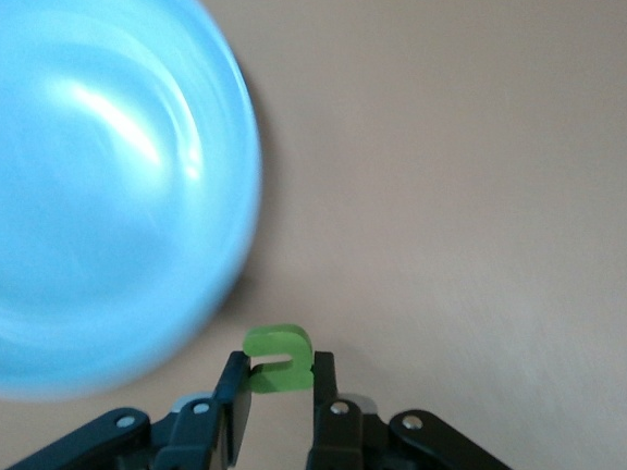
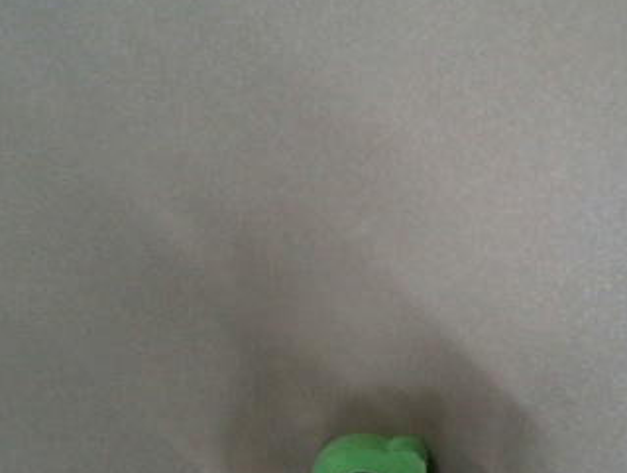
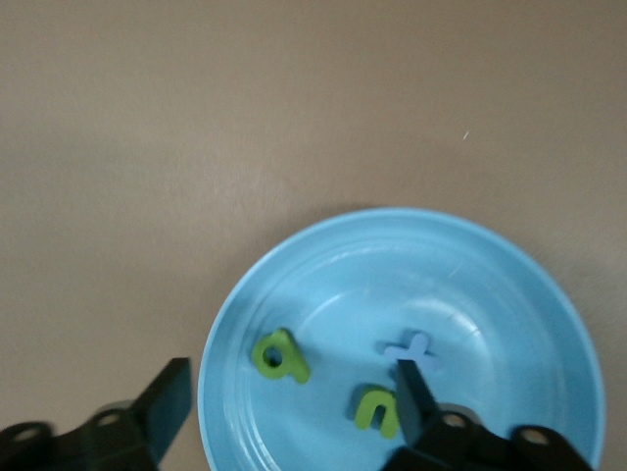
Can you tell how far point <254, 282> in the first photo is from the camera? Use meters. roughly 0.20 m
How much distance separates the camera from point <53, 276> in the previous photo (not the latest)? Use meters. roughly 0.16 m
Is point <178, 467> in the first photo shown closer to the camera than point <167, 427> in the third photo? yes
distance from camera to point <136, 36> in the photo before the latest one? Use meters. roughly 0.15 m
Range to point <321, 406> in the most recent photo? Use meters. roughly 0.21 m
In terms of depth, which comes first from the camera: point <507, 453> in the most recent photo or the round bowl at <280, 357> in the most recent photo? point <507, 453> in the most recent photo
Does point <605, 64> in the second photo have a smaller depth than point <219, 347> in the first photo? yes
